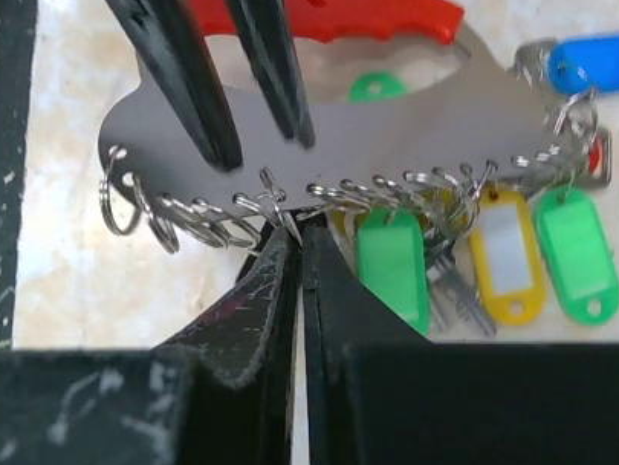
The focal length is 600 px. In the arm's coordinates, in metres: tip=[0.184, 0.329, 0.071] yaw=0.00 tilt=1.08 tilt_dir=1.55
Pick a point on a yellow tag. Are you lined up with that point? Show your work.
Yellow tag: at (506, 254)
Spot straight below the gripper: (299, 252)
Offset right in the picture ≈ 0.072 m
Offset up in the picture ≈ 0.000 m
Picture right, in the arm's axes = (cos(yaw), sin(yaw)) = (cos(0.00), sin(0.00)) = (1.000, 0.000)
Picture up, in the arm's axes = (-sin(yaw), cos(yaw)) = (0.000, 1.000)
Move = offset right × picture right + offset up × picture up = 0.072 × (1.000, 0.000) + 0.000 × (0.000, 1.000) = (0.072, 0.000) m
Goal = tip + move = (0.184, 0.329) + (0.072, 0.000) = (0.256, 0.329) m
Distance to move = √(0.072² + 0.000²) = 0.072 m
Lined up (within 0.02 m)? 0.072 ≥ 0.02, so no
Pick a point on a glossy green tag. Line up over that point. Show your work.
Glossy green tag: at (570, 234)
Spot straight below the gripper: (299, 252)
Offset right in the picture ≈ 0.095 m
Offset up in the picture ≈ 0.007 m
Picture right, in the arm's axes = (cos(yaw), sin(yaw)) = (cos(0.00), sin(0.00)) = (1.000, 0.000)
Picture up, in the arm's axes = (-sin(yaw), cos(yaw)) = (0.000, 1.000)
Move = offset right × picture right + offset up × picture up = 0.095 × (1.000, 0.000) + 0.007 × (0.000, 1.000) = (0.095, 0.007) m
Goal = tip + move = (0.184, 0.329) + (0.095, 0.007) = (0.279, 0.336) m
Distance to move = √(0.095² + 0.007²) = 0.095 m
Already lined up (within 0.02 m)? 0.095 ≥ 0.02, so no
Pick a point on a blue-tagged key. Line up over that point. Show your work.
Blue-tagged key: at (612, 61)
Spot straight below the gripper: (299, 252)
Offset right in the picture ≈ 0.112 m
Offset up in the picture ≈ 0.068 m
Picture right, in the arm's axes = (cos(yaw), sin(yaw)) = (cos(0.00), sin(0.00)) = (1.000, 0.000)
Picture up, in the arm's axes = (-sin(yaw), cos(yaw)) = (0.000, 1.000)
Move = offset right × picture right + offset up × picture up = 0.112 × (1.000, 0.000) + 0.068 × (0.000, 1.000) = (0.112, 0.068) m
Goal = tip + move = (0.184, 0.329) + (0.112, 0.068) = (0.296, 0.397) m
Distance to move = √(0.112² + 0.068²) = 0.131 m
Already lined up (within 0.02 m)? 0.131 ≥ 0.02, so no
